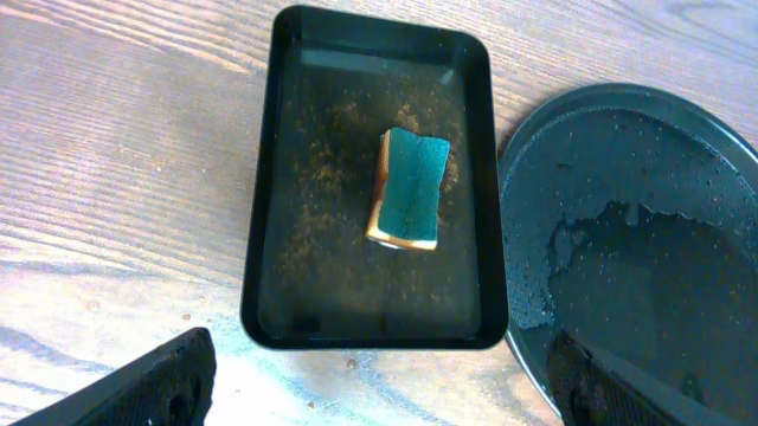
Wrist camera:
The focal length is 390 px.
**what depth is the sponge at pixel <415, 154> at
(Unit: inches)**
12.1

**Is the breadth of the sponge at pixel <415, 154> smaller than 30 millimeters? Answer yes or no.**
no

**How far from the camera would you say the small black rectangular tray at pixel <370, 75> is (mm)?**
351

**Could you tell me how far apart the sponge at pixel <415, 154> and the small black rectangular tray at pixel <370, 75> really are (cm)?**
9.9

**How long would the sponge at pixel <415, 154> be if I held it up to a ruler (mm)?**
91

